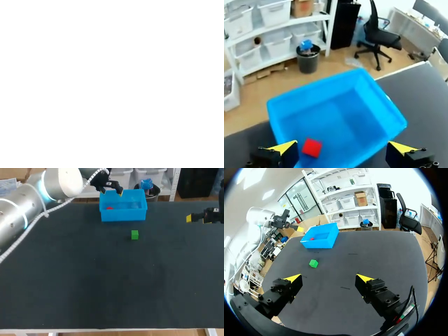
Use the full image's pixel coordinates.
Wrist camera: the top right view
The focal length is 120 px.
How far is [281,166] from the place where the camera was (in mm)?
66

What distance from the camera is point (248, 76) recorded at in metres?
1.16

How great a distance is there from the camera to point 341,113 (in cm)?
28.1

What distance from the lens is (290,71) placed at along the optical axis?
4.339ft

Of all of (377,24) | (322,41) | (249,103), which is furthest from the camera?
(322,41)

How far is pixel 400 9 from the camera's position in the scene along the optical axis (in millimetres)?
1932

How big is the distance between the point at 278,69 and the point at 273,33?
421 millimetres

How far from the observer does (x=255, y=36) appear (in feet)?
2.95

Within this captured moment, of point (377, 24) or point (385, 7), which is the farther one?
point (385, 7)

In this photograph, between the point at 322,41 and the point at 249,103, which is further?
the point at 322,41

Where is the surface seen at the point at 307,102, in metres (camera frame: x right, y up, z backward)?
(-0.062, -0.040, -0.260)

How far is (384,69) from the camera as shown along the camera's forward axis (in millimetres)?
1564

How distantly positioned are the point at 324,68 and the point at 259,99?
803 millimetres

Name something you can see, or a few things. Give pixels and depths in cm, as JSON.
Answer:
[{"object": "red cube", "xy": [312, 147], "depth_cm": 19.4}, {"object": "blue box", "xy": [343, 116], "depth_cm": 27.6}]

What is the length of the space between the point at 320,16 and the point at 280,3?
1.432ft

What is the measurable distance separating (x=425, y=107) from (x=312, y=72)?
116.7cm

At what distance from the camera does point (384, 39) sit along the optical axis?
4.047ft

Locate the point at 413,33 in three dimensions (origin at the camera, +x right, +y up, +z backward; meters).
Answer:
(1.698, 1.186, -2.161)
